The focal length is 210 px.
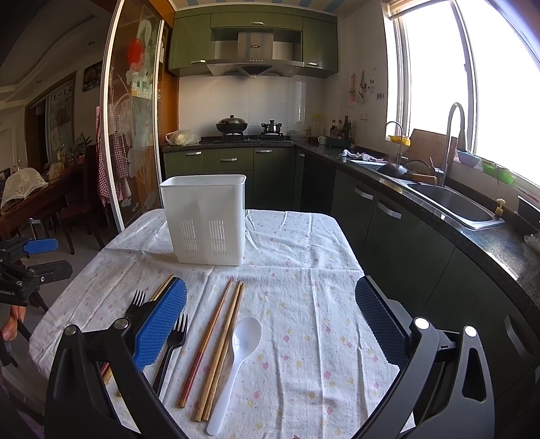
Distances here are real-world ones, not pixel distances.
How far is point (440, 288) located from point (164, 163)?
2.160 metres

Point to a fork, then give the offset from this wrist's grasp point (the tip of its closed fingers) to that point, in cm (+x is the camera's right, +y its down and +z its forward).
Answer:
(170, 348), offset (-12.7, 12.5, 8.2)

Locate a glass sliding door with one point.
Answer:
[132, 135]

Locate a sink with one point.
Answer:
[452, 202]

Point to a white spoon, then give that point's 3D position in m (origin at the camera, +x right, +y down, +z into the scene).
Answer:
(236, 365), at (-0.038, 0.171, 0.206)

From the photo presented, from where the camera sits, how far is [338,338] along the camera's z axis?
0.240 metres

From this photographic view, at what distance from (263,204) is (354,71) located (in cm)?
169.9

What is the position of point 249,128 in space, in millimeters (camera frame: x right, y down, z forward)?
(-222, -1104, 2261)

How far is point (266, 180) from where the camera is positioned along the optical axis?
201.4 centimetres

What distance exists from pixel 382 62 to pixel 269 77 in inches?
52.90

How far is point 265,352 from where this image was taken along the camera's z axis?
0.227 m

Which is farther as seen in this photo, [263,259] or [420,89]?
[420,89]

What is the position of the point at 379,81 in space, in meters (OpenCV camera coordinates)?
(0.916, -1.167, 1.238)

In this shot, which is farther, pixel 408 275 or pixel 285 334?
pixel 408 275

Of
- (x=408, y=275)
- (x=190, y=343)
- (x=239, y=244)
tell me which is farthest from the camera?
(x=408, y=275)

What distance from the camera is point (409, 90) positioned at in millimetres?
1070

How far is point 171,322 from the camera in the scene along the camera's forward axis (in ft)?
0.283

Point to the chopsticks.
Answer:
(222, 342)

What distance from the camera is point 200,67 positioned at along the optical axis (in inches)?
63.41

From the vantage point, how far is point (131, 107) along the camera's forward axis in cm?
108.0

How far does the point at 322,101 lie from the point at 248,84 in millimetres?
930

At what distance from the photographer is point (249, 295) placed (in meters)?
0.320
